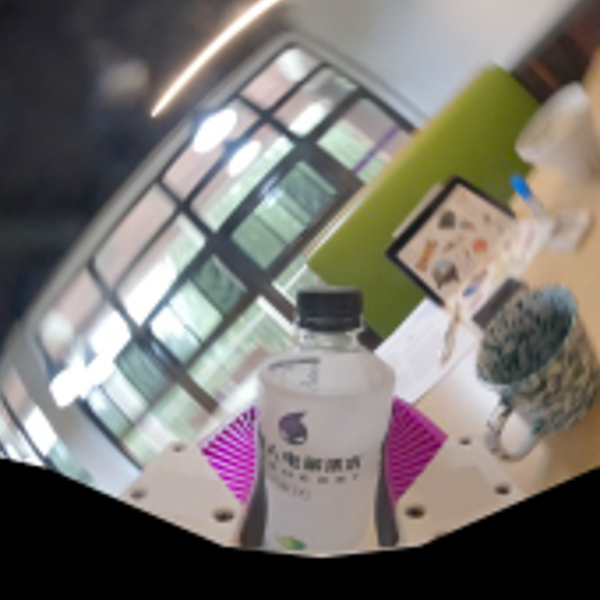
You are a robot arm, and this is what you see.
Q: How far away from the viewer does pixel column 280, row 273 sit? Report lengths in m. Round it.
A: 3.16m.
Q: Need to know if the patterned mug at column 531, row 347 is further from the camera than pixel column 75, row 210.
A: No.
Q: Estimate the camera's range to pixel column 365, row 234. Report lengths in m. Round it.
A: 1.18m.
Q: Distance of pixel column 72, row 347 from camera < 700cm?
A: Yes.
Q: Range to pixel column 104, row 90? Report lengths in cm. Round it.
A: 185cm.
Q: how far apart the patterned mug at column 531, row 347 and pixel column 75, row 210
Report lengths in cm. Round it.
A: 376cm.
